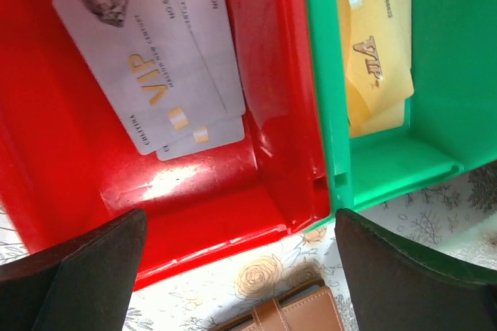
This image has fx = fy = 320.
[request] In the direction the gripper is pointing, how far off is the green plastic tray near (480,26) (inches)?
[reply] 3.7 inches
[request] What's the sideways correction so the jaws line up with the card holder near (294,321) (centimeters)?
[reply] right: 3.9 centimeters
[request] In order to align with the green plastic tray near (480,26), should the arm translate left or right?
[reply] right
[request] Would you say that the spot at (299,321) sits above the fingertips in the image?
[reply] nope
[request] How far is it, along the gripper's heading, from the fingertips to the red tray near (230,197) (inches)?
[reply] 1.6 inches
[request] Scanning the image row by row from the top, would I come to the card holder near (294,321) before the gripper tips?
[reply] nope
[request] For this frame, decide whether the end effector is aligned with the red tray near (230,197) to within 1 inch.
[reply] nope
